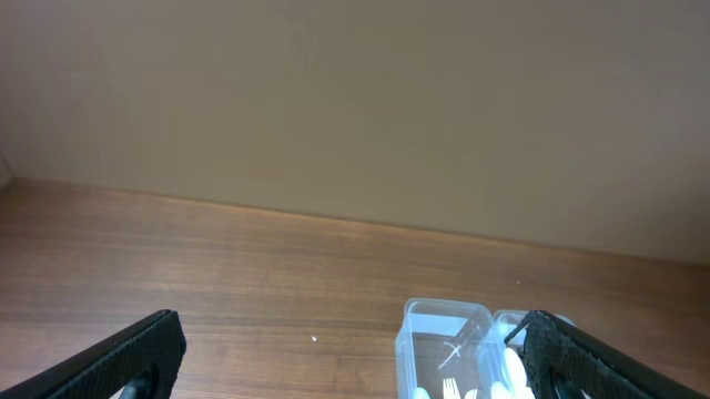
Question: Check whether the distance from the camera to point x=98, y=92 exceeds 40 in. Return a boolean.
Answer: False

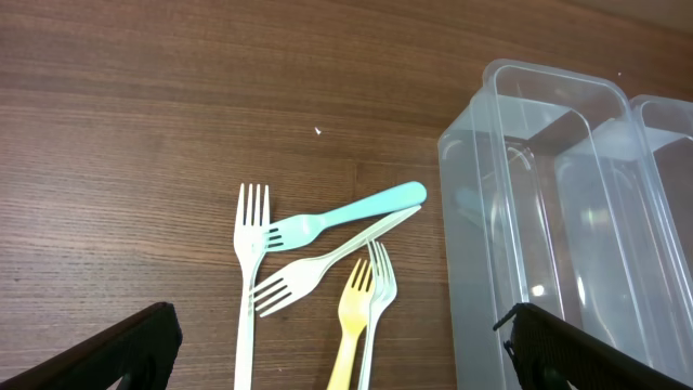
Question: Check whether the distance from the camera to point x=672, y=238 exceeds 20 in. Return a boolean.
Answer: False

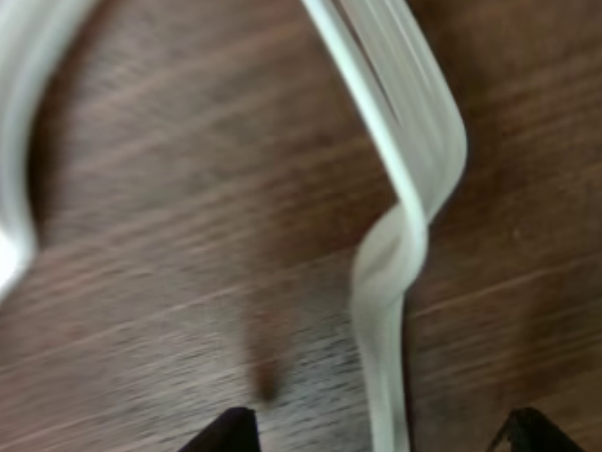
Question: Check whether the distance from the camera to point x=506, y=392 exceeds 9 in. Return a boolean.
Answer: False

